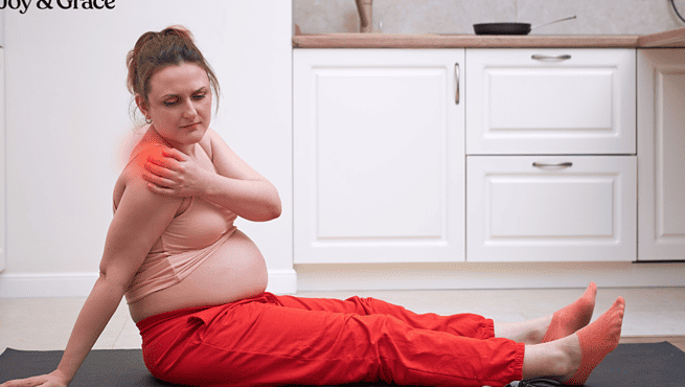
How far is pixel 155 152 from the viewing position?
1470mm

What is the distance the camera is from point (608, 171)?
2797 millimetres

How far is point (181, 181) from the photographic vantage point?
1.46 metres

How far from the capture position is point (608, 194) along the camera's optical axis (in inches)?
110

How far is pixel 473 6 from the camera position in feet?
11.1

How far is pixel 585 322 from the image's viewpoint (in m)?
1.67

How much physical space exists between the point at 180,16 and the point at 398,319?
1526mm

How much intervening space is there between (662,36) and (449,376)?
5.49 ft

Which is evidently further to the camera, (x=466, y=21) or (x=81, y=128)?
(x=466, y=21)

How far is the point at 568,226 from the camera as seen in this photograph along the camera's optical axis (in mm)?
2806

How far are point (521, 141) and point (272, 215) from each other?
4.63 ft

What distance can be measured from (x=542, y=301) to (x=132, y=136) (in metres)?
1.55

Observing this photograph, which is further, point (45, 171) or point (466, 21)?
point (466, 21)

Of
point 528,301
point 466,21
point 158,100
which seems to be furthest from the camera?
point 466,21

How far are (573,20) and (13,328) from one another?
2575mm

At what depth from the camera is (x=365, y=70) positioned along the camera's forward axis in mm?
2754

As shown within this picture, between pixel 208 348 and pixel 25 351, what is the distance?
0.66 m

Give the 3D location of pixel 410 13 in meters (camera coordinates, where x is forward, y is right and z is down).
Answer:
(3.38, 0.30, -0.79)

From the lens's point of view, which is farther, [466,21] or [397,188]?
[466,21]

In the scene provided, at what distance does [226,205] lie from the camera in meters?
1.55

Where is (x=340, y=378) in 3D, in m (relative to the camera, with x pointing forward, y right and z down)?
(1.58, 0.00, 0.38)

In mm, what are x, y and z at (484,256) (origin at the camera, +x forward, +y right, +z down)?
(2809, 519, 231)

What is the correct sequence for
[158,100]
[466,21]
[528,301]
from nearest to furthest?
[158,100] < [528,301] < [466,21]
